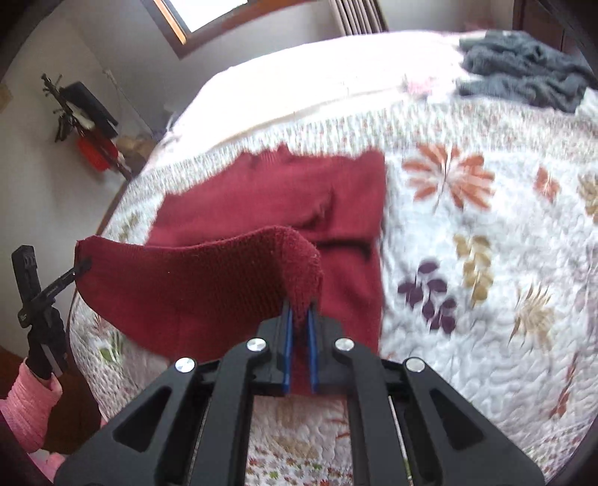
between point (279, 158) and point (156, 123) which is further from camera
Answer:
point (156, 123)
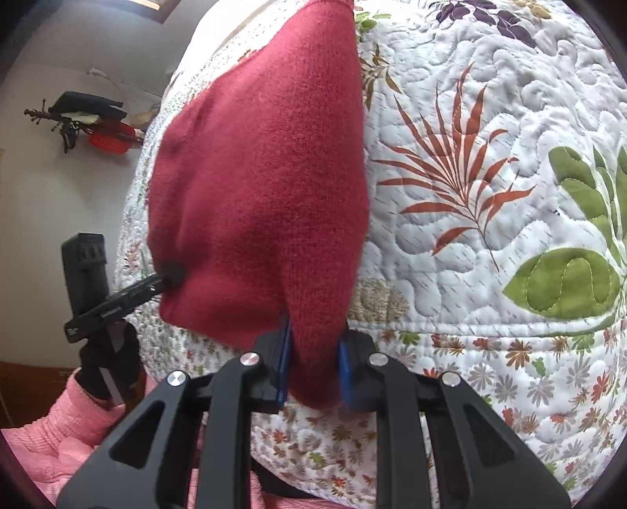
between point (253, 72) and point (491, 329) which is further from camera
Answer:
point (253, 72)
